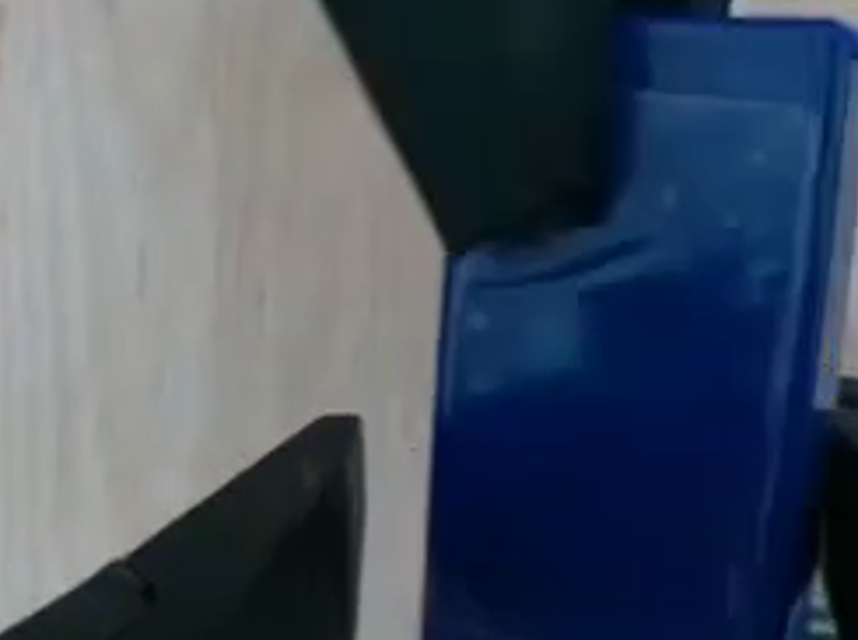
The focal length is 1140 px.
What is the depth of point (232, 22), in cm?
26.5
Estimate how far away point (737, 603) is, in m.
0.089
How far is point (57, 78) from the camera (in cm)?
24.9
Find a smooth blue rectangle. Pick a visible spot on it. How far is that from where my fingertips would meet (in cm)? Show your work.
Where the fingertips would meet: pixel (580, 451), depth ≈ 11.0 cm
Smooth blue rectangle: pixel (660, 368), depth ≈ 9.0 cm
Forward = object depth - fingertip depth = 9.0 - 11.0 = -2.0 cm
Right of the fingertips ≈ 0.4 cm
Down from the fingertips ≈ -1.0 cm
Straight-line distance = √(forward² + right² + down²) = √((-2.0)² + 0.4² + (-1.0)²) = 2.3 cm
